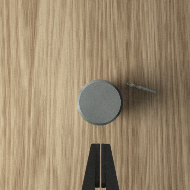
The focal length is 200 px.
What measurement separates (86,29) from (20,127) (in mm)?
248

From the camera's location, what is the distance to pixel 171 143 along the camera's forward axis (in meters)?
0.425

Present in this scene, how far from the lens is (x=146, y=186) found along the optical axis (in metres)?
0.422

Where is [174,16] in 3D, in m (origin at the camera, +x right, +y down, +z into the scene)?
(0.175, -0.173, 0.429)

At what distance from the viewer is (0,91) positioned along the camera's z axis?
1.347 feet

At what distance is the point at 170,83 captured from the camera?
1.400ft

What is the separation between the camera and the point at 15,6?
0.414 metres

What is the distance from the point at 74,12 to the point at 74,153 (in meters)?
0.298

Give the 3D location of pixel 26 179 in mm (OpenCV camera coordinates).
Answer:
(-143, 176, 411)

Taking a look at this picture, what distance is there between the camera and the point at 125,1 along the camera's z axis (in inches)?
16.72

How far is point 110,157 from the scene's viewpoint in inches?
4.57

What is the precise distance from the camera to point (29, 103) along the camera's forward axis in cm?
41.3

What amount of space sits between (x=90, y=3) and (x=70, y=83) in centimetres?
18.0

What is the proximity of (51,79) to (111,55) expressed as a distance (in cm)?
13.8
